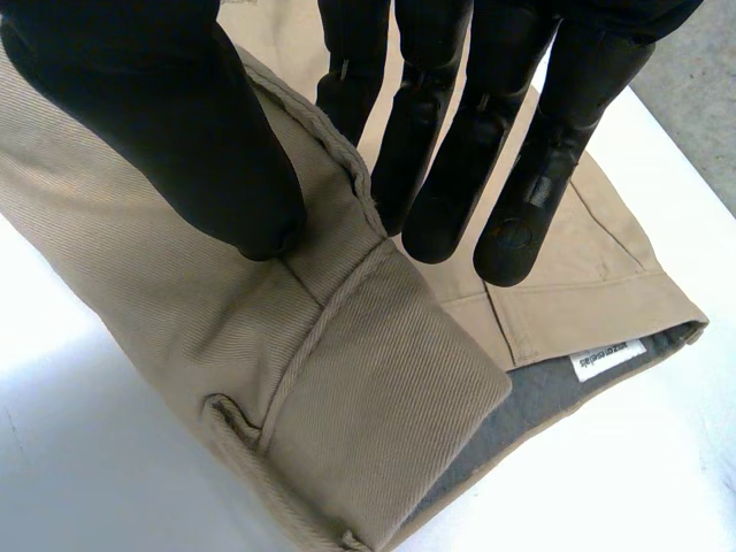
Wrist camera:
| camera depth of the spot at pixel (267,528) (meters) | 0.151 |
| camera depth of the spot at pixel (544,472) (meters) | 0.213 |
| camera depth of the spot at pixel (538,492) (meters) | 0.206 |
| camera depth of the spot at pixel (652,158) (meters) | 0.504 |
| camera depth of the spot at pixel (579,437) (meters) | 0.235 |
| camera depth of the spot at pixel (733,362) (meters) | 0.355 |
